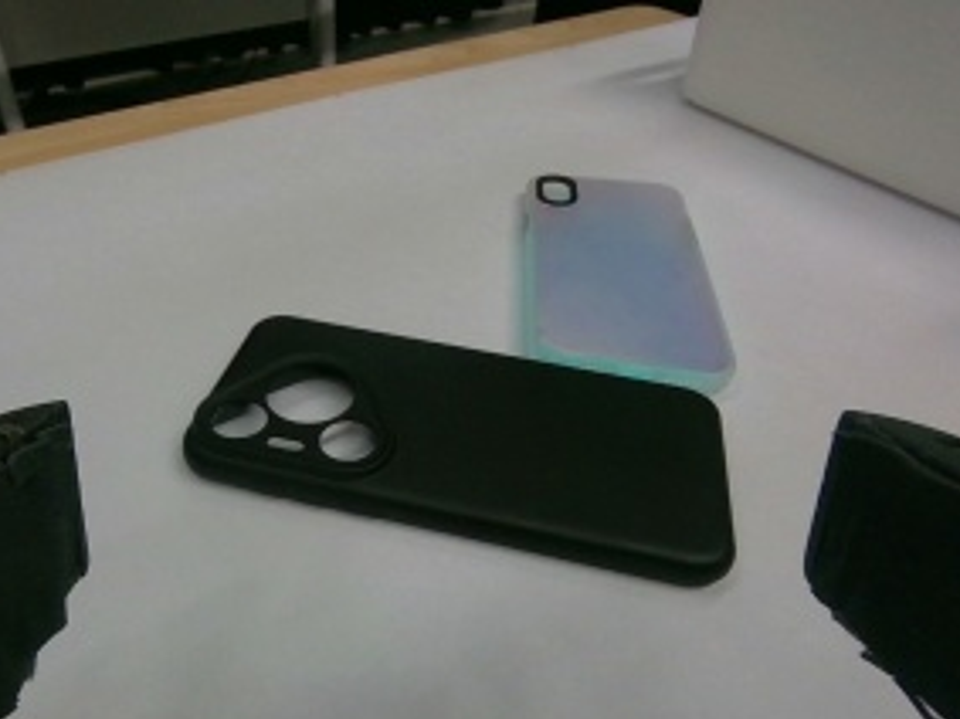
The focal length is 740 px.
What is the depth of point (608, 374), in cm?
25.5
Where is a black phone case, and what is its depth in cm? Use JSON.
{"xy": [547, 459], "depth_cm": 22.5}
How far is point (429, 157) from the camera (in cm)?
39.6
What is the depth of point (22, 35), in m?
1.48
